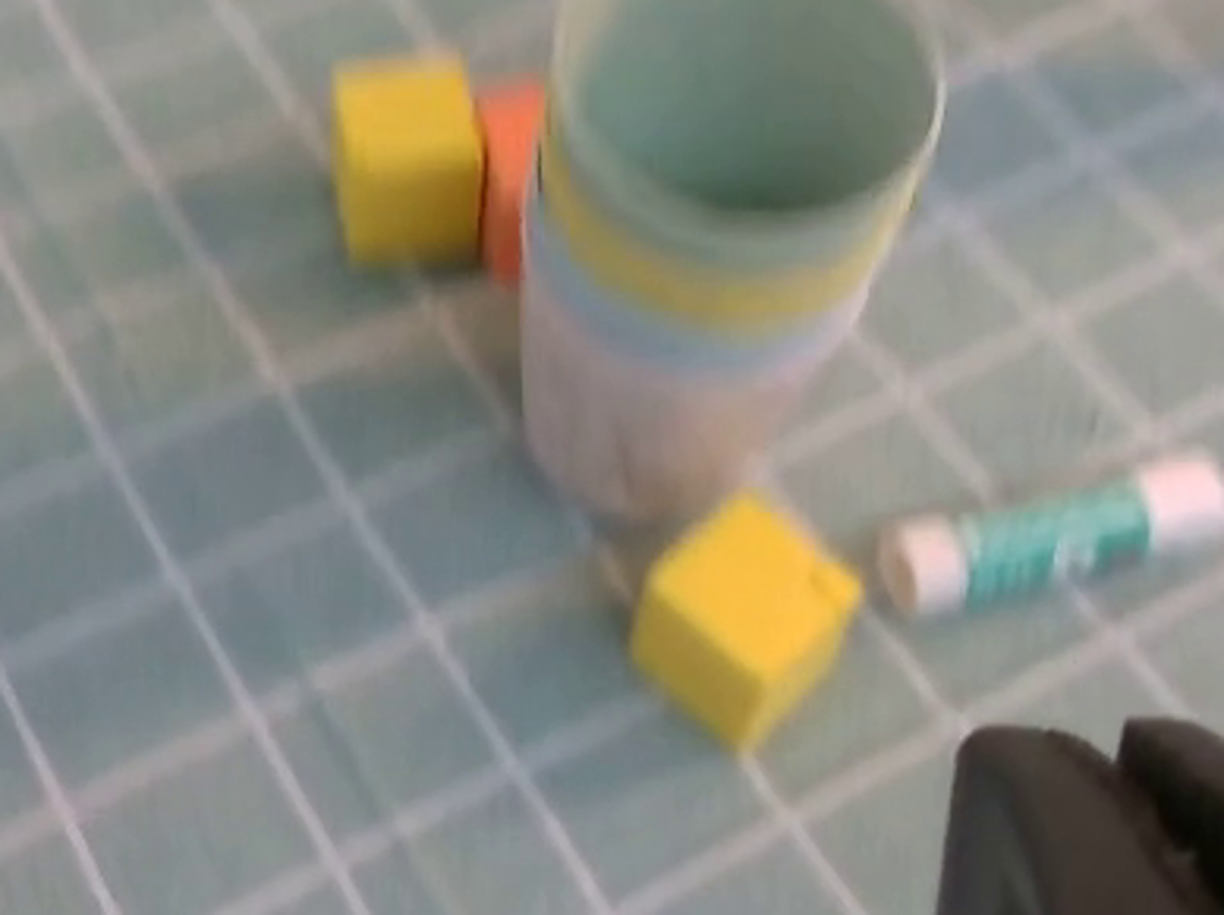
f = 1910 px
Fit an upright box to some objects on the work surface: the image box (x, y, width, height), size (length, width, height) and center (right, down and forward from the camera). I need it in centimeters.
1. yellow cube: [629, 494, 233, 254]; [3.9, 3.7, 3.8]; [2.8, 4.0, 44.2] cm
2. white cup: [519, 189, 346, 336]; [6.9, 2.2, 8.7]; [0.8, -0.7, 44.0] cm
3. yellow cube: [334, 60, 151, 204]; [3.6, 3.5, 4.1]; [-5.4, -7.6, 50.1] cm

